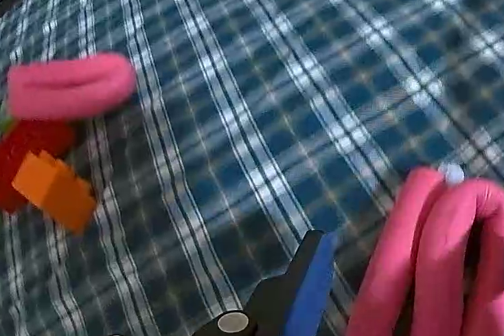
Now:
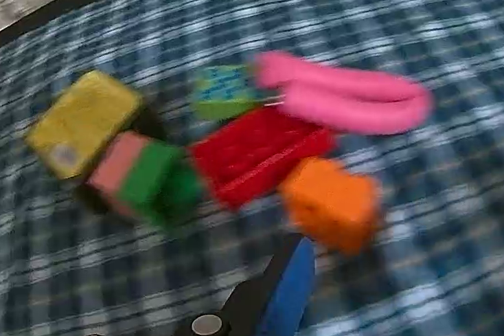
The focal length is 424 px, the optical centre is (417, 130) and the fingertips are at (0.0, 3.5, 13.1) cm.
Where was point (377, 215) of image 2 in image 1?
[95, 194]
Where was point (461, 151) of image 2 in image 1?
[171, 112]
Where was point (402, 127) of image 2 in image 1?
[101, 104]
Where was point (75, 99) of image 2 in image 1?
out of view
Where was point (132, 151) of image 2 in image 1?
out of view
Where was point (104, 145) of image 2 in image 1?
out of view
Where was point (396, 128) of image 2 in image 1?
[99, 104]
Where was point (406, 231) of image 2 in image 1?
[114, 207]
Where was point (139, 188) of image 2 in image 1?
out of view
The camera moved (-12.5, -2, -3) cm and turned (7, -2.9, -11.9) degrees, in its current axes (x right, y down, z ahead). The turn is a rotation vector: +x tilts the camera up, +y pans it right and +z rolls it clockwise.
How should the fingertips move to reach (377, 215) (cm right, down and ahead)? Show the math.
In image 1: (95, 194)
Lens distortion: too large to triangulate
Estimated depth ~ 18.3 cm
Right of the camera = (x - centre x) * depth / focal length = (377 - 417) * 18.3 / 424 = -1.7 cm
Down from the camera = (y - centre y) * depth / focal length = (215 - 130) * 18.3 / 424 = 3.7 cm
From the fingertips = (right, down, depth) - fingertips = (-1.7, 3.7, 18.3) - (0.0, 3.5, 13.1) = (-1.7, 0.2, 5.2) cm
Between the fingers? no
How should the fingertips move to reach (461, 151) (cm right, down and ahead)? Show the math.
In image 1: (171, 112)
Lens distortion: too large to triangulate
Estimated depth ~ 21.3 cm
Right of the camera = (x - centre x) * depth / focal length = (461 - 417) * 21.3 / 424 = 2.2 cm
Down from the camera = (y - centre y) * depth / focal length = (151 - 130) * 21.3 / 424 = 1.1 cm
From the fingertips = (right, down, depth) - fingertips = (2.2, 1.1, 21.3) - (0.0, 3.5, 13.1) = (2.2, -2.4, 8.2) cm
Between the fingers? no
